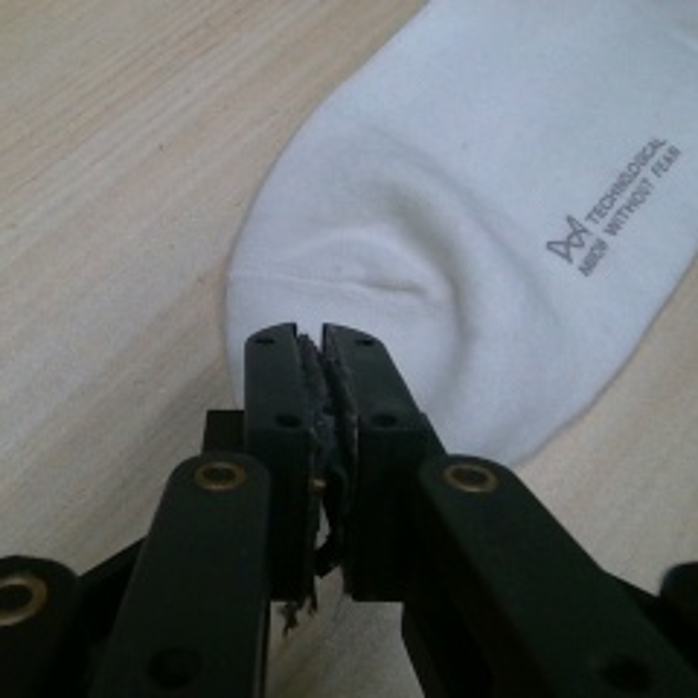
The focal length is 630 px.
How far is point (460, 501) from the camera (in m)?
0.060
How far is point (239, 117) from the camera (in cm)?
13.7
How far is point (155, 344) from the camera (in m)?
0.118
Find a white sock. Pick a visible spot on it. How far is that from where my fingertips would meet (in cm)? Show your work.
Where the fingertips would meet: at (310, 391), depth ~ 11.4 cm
White sock: at (501, 181), depth ~ 13.6 cm
Ahead = object depth - fingertip depth = 13.6 - 11.4 = 2.2 cm
Right of the fingertips ~ 4.3 cm
Down from the fingertips ~ -4.4 cm
Straight-line distance = sqrt(ahead**2 + right**2 + down**2) = sqrt(2.2**2 + 4.3**2 + (-4.4)**2) = 6.5 cm
